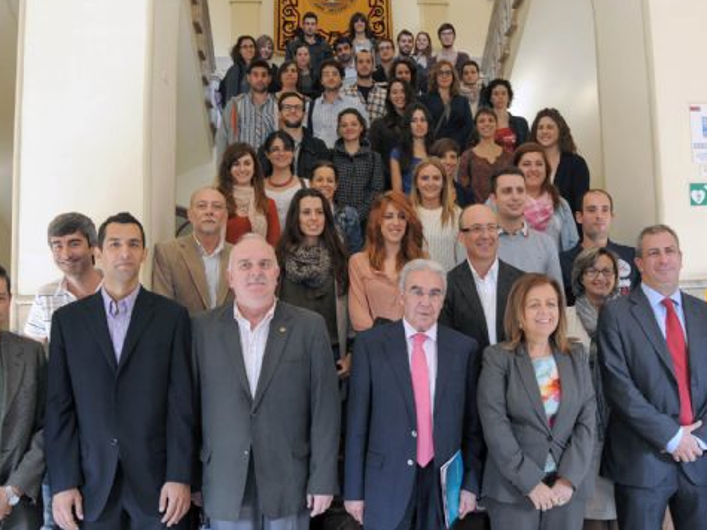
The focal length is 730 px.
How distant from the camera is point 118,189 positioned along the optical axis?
11.4ft

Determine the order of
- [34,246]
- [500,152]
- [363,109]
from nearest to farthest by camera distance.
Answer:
[34,246] < [500,152] < [363,109]

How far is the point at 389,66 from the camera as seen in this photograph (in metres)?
6.52

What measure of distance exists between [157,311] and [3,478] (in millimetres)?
724

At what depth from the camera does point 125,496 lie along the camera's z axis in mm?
2423

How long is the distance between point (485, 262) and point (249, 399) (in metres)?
1.13

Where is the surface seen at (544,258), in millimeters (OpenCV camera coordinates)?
(857, -30, 3232)

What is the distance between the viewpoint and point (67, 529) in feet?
7.91

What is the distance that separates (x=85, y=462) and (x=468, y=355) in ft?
4.38

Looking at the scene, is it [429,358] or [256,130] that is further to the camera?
[256,130]

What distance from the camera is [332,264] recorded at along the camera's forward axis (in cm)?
330

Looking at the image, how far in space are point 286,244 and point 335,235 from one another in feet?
0.76

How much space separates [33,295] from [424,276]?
1.92m

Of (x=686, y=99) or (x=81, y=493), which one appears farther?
(x=686, y=99)

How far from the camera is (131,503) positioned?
2419 millimetres

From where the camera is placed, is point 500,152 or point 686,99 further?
point 500,152

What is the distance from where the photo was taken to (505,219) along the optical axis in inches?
129

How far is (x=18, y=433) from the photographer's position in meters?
2.47

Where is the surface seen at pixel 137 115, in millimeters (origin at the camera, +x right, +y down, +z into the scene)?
(-1040, -723, 3528)

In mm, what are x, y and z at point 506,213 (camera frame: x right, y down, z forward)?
(691, -231, 3239)

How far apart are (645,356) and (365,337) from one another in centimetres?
106

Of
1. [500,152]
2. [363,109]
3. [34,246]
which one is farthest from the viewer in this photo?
[363,109]

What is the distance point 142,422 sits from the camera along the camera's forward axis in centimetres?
241
